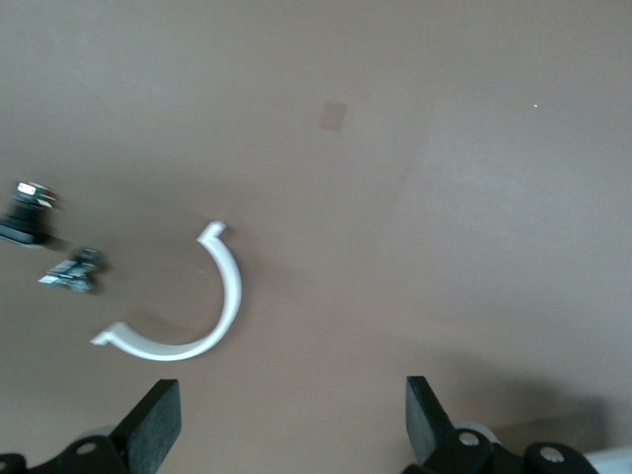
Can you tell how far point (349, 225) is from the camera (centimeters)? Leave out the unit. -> 42.4
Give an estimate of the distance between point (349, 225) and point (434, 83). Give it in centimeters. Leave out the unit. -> 17.4
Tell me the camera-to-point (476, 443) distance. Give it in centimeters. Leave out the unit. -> 10.1
